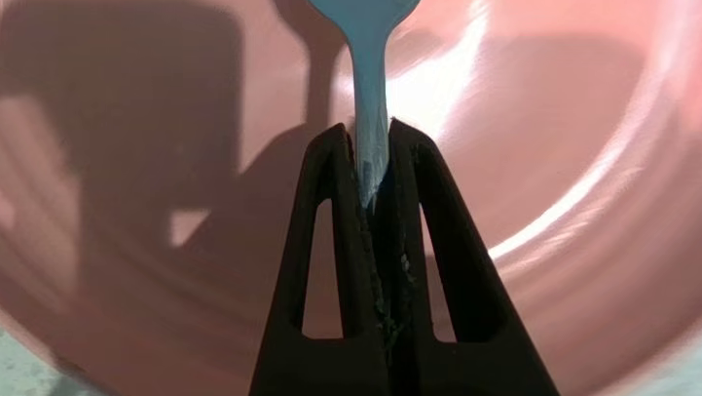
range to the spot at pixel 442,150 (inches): 5.6
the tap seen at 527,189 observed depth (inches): not in the image
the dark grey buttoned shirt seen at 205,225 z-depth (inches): not in frame
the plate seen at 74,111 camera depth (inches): 4.9
